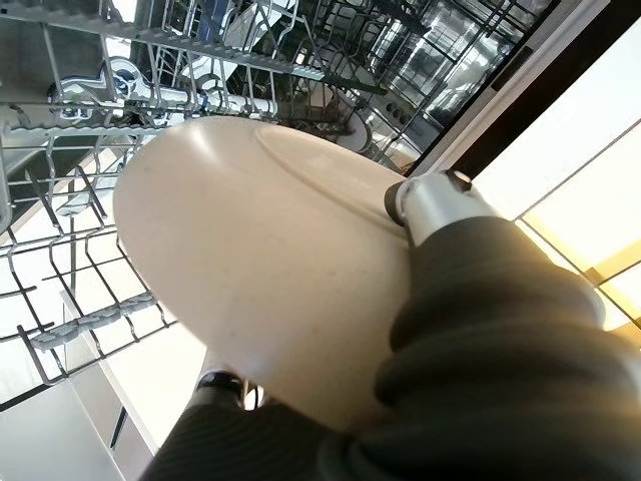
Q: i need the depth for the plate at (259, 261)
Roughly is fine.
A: around 8 cm
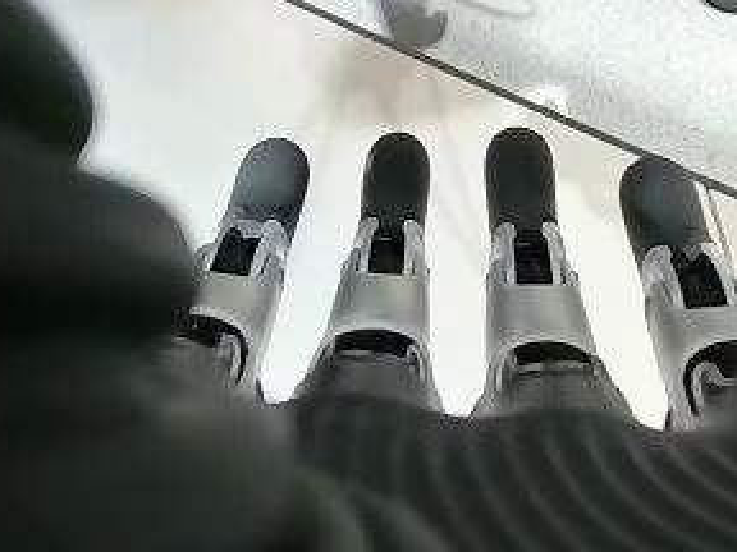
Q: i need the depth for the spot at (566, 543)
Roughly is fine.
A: around 6 cm
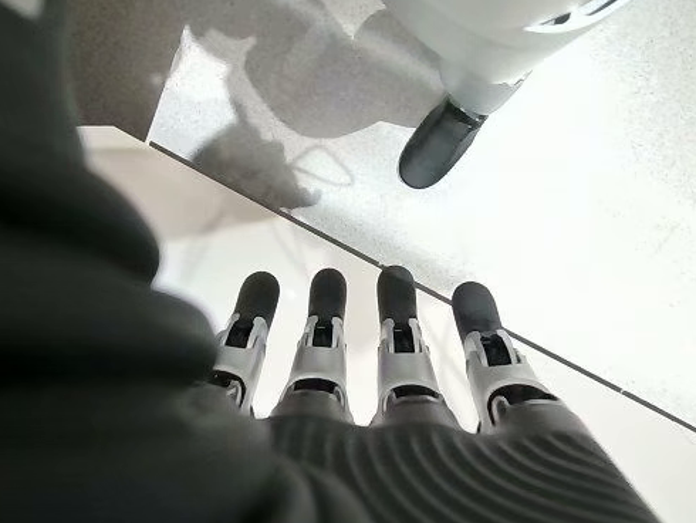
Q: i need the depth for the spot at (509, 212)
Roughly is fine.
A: around 61 cm
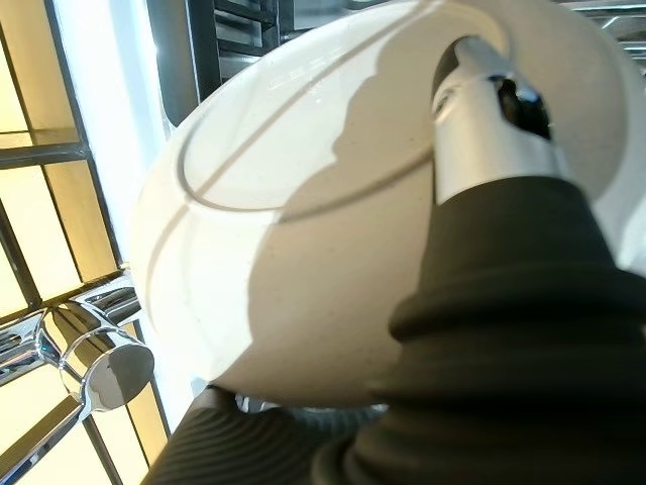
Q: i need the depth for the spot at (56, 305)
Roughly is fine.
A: around 21 cm
